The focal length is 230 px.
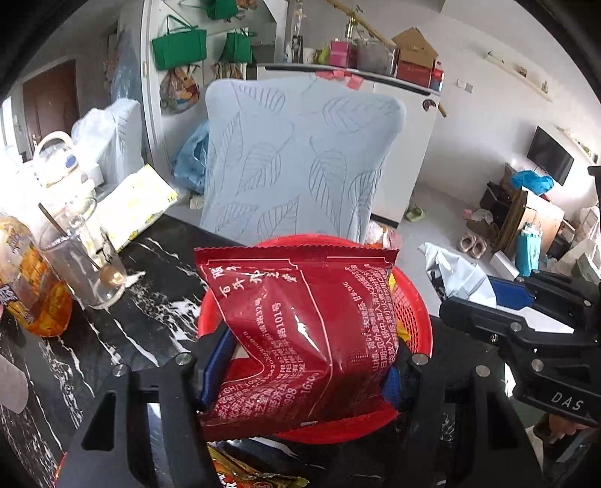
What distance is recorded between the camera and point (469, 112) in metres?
1.466

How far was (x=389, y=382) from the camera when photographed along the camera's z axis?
0.072 metres

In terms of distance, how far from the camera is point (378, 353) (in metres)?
0.076

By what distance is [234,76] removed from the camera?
1.685 m

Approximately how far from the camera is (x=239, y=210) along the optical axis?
1.654 ft

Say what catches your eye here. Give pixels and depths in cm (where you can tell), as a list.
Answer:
- pale blue chair cover (296, 165): 44.5 cm
- black table (123, 330): 18.3 cm
- deep red snack packet (300, 330): 7.6 cm
- bright red mesh basket (409, 312)

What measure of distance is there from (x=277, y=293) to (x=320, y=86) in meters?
0.499

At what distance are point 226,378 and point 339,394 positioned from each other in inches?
1.72

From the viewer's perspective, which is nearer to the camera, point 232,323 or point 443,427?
point 232,323

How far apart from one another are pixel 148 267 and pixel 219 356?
236 mm

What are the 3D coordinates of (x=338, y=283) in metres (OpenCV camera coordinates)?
(0.015, 0.012, 0.089)

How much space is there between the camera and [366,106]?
14.22 inches

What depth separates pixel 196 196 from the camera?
152.0 cm

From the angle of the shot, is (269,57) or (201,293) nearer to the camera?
(201,293)

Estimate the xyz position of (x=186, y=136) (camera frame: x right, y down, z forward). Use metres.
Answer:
(-0.957, -1.003, 1.604)

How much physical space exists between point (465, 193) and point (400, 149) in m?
1.477

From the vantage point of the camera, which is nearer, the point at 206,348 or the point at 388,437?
the point at 206,348

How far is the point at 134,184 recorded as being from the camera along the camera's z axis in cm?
27.6
